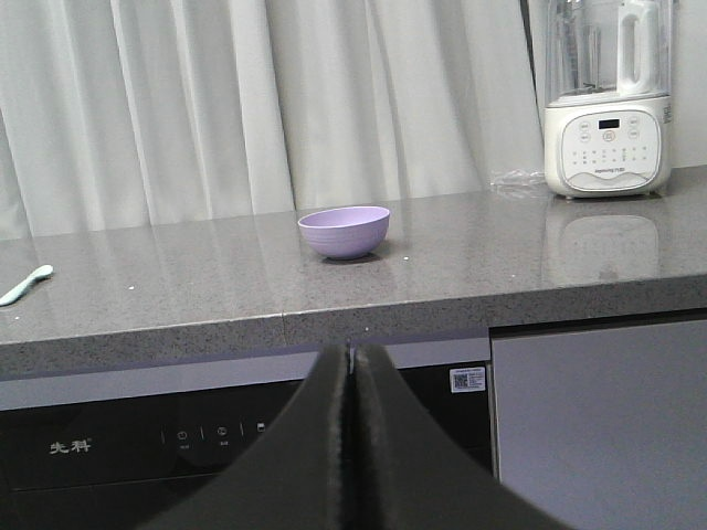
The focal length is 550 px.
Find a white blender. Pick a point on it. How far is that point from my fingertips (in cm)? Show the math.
Where the fingertips would meet: pixel (353, 384), depth ~ 12.0 cm
White blender: pixel (608, 99), depth ~ 95.0 cm
Ahead = object depth - fingertip depth = 95.0 - 12.0 = 83.0 cm
Right of the fingertips ~ 43.9 cm
Down from the fingertips ~ -28.5 cm
Distance = sqrt(ahead**2 + right**2 + down**2) = sqrt(83.0**2 + 43.9**2 + (-28.5)**2) = 98.1 cm
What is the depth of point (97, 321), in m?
0.649
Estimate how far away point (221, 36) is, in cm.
114.7
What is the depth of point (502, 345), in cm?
61.7
